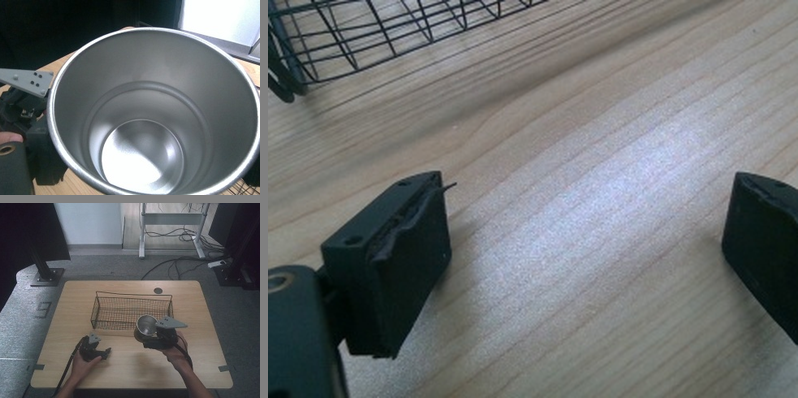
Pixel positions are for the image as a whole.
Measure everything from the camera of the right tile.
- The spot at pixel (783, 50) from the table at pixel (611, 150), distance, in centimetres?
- 8.3 centimetres
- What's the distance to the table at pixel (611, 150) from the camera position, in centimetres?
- 11.8 centimetres
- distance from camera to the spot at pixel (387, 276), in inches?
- 2.7 inches
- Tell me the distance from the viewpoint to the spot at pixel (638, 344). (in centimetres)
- 9.3 centimetres
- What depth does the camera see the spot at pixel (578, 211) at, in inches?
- 4.3 inches
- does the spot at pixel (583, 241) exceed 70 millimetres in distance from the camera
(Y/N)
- Y
